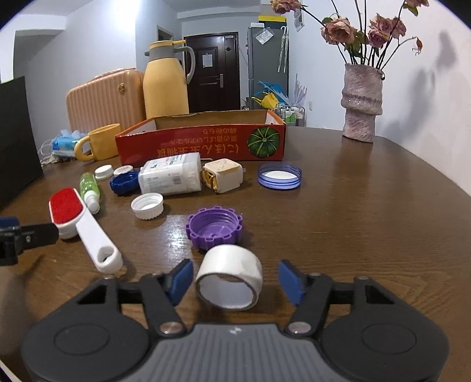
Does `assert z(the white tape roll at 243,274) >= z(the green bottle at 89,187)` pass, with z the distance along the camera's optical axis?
no
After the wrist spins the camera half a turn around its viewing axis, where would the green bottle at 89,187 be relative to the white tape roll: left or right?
right
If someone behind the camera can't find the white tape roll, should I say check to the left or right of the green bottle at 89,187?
right
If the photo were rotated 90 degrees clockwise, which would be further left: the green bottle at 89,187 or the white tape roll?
the white tape roll
